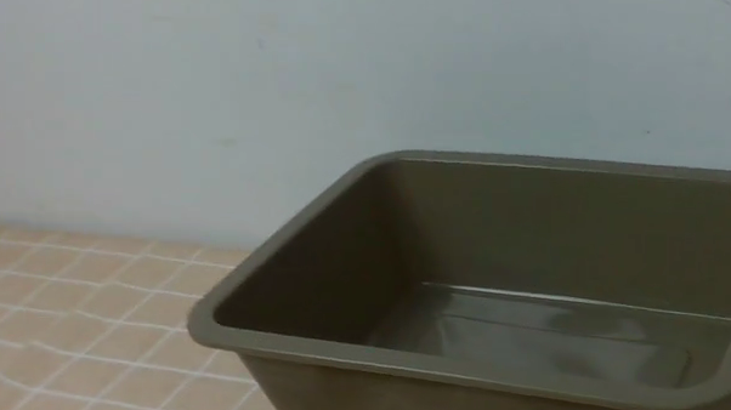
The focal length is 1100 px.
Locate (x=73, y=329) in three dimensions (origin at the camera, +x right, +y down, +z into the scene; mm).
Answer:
(-201, 87, 812)

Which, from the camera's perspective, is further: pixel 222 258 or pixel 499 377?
pixel 222 258

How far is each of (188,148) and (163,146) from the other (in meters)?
0.02

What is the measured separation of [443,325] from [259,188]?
200 mm

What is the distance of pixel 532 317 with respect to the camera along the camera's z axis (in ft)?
2.30

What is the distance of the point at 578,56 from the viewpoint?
65.9cm

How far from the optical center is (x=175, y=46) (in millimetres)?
812

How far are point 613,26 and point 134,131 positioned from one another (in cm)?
39.9

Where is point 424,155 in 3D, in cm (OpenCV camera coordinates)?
(3.9, -3.3, 73.5)

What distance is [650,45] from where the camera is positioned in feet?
2.07

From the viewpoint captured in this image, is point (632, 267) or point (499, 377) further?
point (632, 267)

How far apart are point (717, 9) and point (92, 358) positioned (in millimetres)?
465

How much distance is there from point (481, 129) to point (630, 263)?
0.433 ft

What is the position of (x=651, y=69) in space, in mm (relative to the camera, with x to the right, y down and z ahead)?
(169, -81, 639)

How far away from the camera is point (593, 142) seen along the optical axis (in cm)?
68.2

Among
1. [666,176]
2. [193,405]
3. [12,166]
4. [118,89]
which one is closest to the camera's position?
[666,176]

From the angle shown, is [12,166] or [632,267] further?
[12,166]

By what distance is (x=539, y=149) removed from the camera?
70.4 cm

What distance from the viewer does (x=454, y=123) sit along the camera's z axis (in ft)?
2.38

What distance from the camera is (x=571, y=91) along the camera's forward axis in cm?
67.2

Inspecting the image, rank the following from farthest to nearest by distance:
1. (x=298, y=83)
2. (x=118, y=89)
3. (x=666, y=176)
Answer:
1. (x=118, y=89)
2. (x=298, y=83)
3. (x=666, y=176)

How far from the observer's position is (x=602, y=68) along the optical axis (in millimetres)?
654

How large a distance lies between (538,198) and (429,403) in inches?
7.60
